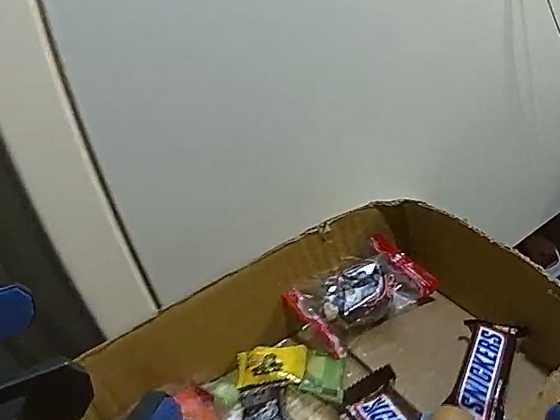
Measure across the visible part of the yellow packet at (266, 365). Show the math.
Real span ~ 4.1 cm
Endpoints: (238, 368), (305, 362)
Apparent span = sqrt((305 - 238)**2 + (368 - 362)**2) = 67 px
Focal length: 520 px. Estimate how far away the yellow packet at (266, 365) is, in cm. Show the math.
Distance = focal length * real span / apparent span = 520 * 4.1 / 67 = 31.8 cm
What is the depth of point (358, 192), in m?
0.395
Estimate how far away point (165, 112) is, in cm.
26.9
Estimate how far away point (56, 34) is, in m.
0.208
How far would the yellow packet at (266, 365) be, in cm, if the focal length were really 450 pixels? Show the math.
Distance = focal length * real span / apparent span = 450 * 4.1 / 67 = 27.5 cm
